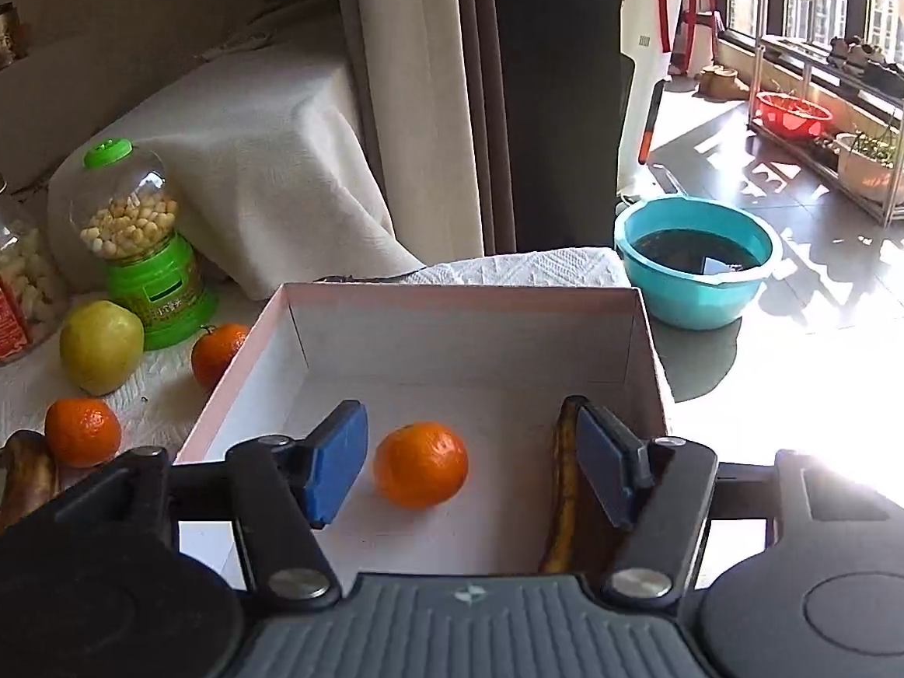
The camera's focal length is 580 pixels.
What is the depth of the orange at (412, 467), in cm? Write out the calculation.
Physical span ≈ 4.2 cm
Opposite edges: (375, 480), (465, 450)
Apparent span = √((465 − 375)² + (480 − 450)²) = 95 px
Distance = focal length × physical span / apparent span = 580 × 4.2 / 95 = 25.6 cm
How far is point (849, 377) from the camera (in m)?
1.023
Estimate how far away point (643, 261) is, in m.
1.136
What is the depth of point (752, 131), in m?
2.248
